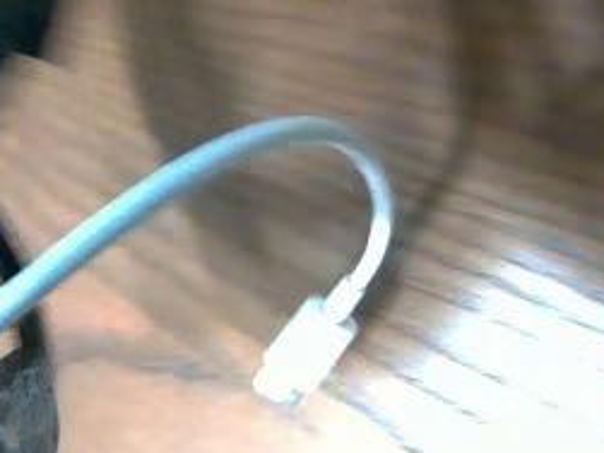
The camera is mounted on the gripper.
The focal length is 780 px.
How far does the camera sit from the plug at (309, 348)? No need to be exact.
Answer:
6 in.
